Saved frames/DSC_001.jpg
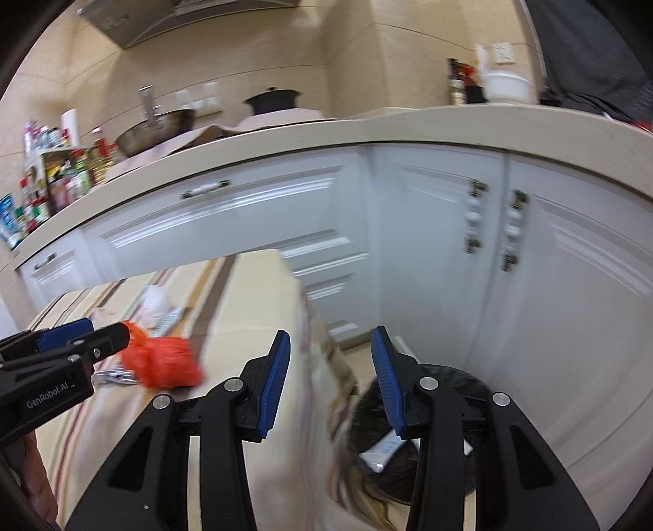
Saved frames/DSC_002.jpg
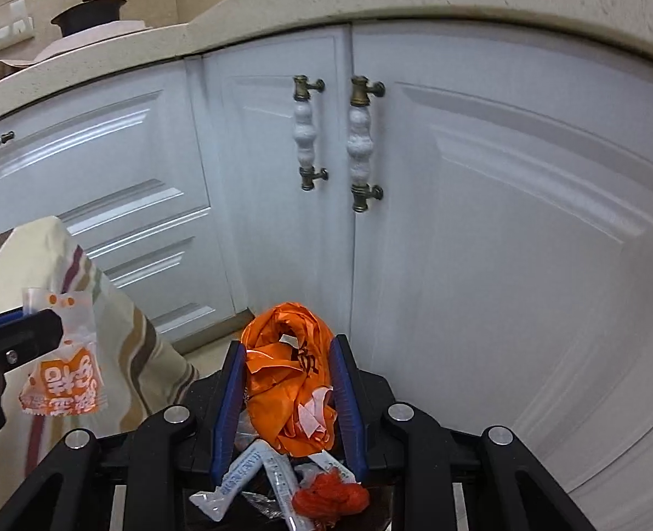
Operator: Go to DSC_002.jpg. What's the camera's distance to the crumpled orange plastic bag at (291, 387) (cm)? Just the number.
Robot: 11.3
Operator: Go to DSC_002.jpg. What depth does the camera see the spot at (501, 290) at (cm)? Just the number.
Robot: 22.7
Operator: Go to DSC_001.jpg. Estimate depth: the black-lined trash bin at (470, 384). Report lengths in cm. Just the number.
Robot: 38.6
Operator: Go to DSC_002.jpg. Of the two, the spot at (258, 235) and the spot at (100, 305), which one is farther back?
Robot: spot at (258, 235)
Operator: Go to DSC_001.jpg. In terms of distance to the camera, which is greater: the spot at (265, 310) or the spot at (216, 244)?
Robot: spot at (216, 244)
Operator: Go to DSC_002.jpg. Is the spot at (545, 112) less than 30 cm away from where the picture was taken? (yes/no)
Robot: Yes.
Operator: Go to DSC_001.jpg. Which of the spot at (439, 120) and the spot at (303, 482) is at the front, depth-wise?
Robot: spot at (303, 482)
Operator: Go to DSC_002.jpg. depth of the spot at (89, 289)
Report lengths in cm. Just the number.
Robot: 30.9
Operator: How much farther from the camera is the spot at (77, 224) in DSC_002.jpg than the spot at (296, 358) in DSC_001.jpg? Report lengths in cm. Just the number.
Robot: 27.9
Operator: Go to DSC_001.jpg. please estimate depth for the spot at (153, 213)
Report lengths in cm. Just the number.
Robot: 48.3
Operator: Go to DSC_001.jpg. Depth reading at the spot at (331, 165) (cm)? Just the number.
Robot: 58.8
